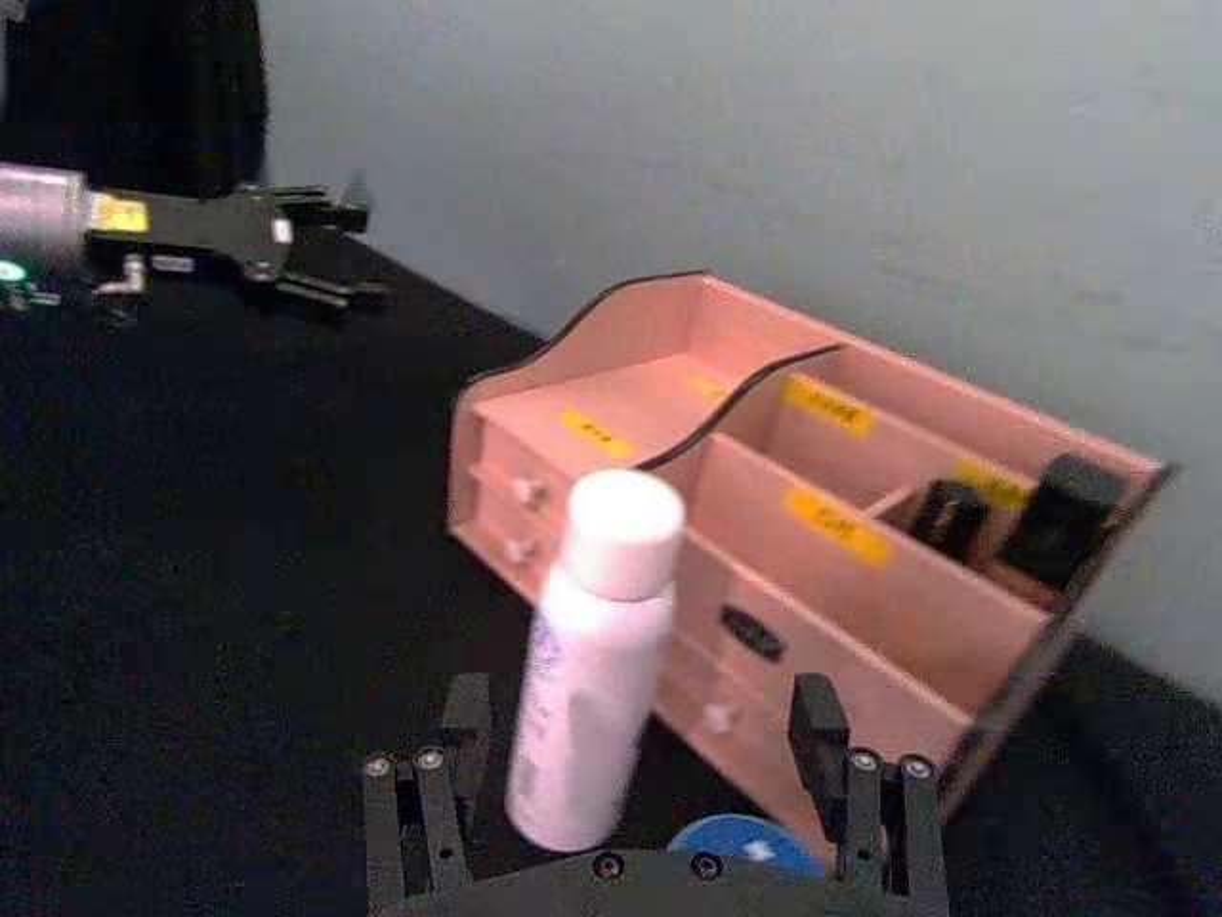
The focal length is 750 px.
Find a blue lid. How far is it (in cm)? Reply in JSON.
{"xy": [739, 841], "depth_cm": 23.1}
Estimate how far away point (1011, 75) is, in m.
0.40
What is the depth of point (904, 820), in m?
0.13
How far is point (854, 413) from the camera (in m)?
0.37
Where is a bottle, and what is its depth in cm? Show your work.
Position in the image: (583, 669)
Edges: (530, 645), (658, 676)
Apparent size = √((658 - 530)² + (676 - 645)²) = 132 px
True size ≈ 4.2 cm
Depth = focal length × true size / apparent size = 750 × 4.2 / 132 = 23.9 cm
